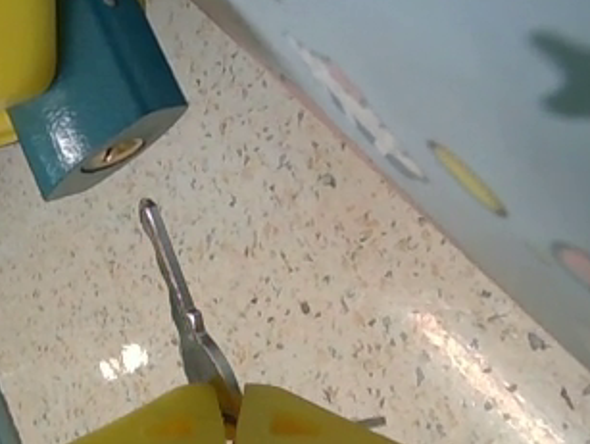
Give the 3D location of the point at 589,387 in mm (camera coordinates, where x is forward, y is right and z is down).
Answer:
(155, 56, 32)

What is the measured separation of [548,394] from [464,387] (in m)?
0.020

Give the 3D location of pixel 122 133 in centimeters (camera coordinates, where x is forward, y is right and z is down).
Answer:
(8.3, -2.0, -1.0)

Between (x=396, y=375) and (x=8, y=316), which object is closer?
(x=396, y=375)

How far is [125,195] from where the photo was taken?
11.66 inches

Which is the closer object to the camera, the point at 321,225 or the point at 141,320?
the point at 321,225

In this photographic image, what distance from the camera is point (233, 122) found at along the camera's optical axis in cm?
24.3

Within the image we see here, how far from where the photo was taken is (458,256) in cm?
17.9

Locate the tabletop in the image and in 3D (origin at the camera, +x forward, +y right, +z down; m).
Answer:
(373, 258), at (0.197, 0.020, 0.009)

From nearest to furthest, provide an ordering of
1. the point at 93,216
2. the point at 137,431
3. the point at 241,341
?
the point at 137,431
the point at 241,341
the point at 93,216

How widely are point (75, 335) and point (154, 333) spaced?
0.220 ft

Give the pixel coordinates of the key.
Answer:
(183,302)

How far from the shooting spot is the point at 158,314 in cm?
27.6

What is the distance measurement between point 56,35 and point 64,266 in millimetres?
270

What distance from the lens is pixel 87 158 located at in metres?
0.087

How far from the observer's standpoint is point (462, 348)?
0.177m

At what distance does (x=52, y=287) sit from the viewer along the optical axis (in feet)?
1.140

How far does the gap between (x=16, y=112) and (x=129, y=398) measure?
0.219 m

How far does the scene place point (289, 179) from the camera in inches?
8.74

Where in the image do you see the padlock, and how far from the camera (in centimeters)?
(95, 74), 8.2 centimeters
